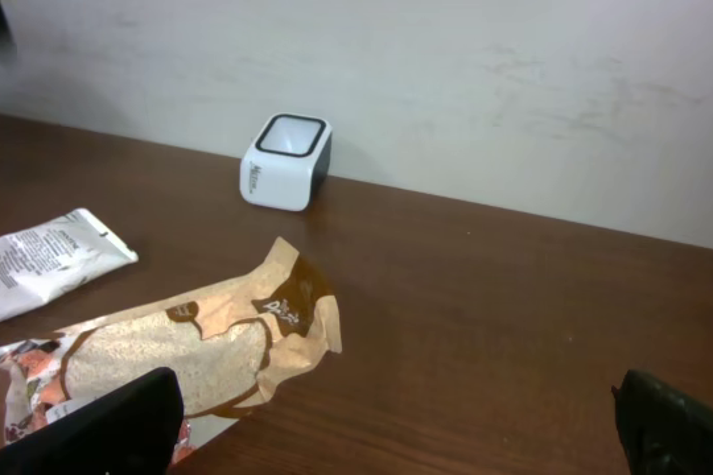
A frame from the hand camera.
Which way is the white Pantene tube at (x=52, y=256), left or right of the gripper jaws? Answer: Left
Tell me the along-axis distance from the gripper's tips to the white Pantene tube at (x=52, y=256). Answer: Approximately 0.238 meters
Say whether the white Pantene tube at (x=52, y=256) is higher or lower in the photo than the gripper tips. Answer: Higher
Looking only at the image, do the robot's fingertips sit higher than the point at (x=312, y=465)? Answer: Yes
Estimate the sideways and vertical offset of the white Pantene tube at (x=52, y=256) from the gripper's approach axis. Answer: 0.284 meters left; 0.090 meters down
